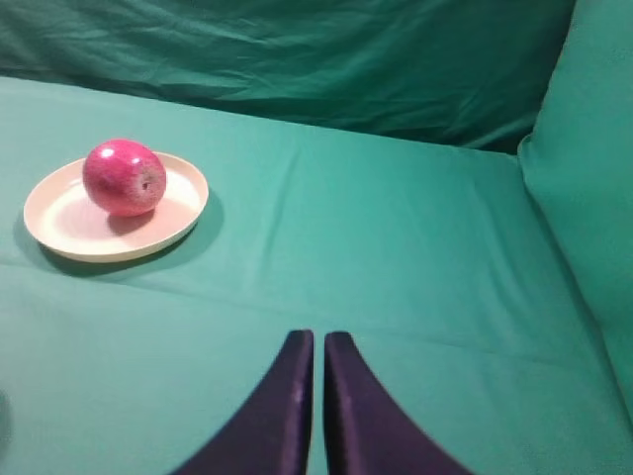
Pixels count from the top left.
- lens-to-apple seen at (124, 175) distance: 49 centimetres.
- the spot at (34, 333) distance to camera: 42 centimetres.
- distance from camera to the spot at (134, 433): 36 centimetres.
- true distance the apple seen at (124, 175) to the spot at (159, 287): 12 centimetres.
